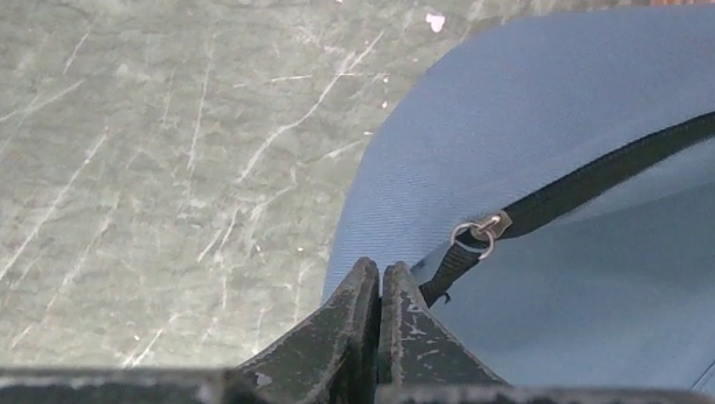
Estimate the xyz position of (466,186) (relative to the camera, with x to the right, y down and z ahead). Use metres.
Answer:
(0.034, -0.005, 0.182)

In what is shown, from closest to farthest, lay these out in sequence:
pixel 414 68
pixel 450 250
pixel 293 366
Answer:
pixel 293 366 < pixel 450 250 < pixel 414 68

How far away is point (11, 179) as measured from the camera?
40.5 cm

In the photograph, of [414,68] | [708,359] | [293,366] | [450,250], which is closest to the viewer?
[293,366]

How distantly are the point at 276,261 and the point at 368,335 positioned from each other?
0.282 meters

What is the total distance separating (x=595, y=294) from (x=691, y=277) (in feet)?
0.140

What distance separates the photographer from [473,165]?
188 mm

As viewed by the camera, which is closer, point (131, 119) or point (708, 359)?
point (708, 359)

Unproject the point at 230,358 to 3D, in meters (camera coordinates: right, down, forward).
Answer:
(-0.079, 0.098, 0.378)

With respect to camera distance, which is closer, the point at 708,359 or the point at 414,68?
the point at 708,359

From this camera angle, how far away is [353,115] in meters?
0.377

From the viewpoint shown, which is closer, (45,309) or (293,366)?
(293,366)

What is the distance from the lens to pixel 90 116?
400 mm

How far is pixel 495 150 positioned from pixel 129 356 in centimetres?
29.6

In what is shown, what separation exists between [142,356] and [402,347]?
1.108 ft

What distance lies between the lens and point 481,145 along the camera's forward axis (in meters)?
0.193

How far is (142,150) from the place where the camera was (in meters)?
0.394

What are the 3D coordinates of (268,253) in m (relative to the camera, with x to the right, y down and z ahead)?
(-0.055, 0.032, 0.379)

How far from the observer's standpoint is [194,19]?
1.292 feet

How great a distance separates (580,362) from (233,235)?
0.221m

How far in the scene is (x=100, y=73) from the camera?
1.313ft

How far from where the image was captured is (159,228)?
15.32 inches

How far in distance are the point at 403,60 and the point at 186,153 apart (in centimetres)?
15.1
